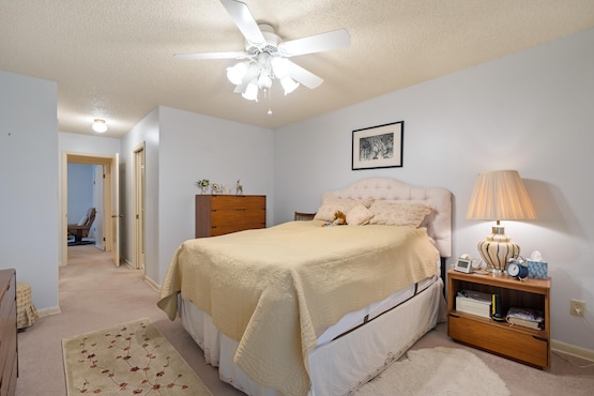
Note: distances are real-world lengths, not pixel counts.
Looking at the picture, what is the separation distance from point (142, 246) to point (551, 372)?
203 inches

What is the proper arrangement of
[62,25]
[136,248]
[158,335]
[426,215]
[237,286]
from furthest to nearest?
[136,248] → [426,215] → [158,335] → [62,25] → [237,286]

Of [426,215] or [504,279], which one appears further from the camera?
[426,215]

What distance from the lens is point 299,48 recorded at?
1.85 metres

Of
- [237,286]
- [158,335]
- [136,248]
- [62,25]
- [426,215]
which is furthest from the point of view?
[136,248]

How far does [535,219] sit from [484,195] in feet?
1.54

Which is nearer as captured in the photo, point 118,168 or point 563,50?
point 563,50

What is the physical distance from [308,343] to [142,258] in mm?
4293

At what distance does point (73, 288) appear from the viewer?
3.66 metres

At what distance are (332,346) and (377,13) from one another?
6.95 ft

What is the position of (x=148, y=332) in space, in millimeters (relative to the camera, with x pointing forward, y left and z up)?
(2442, 1329, -1197)

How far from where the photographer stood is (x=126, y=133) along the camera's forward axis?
5040 millimetres

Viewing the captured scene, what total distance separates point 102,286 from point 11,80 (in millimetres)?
2615

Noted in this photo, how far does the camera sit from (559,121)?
226 centimetres

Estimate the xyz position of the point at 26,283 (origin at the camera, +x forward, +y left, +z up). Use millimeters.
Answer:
(2718, 2711, -852)

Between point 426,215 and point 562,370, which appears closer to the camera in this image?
point 562,370

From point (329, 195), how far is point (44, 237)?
127 inches

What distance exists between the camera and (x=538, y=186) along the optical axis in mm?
2334

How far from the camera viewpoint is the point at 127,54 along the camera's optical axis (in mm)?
2345

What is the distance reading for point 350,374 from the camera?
1.66 meters

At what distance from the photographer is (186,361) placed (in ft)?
6.64

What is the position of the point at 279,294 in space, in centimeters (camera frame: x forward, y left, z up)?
(136, 9, -48)

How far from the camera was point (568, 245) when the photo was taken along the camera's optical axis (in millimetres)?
2211
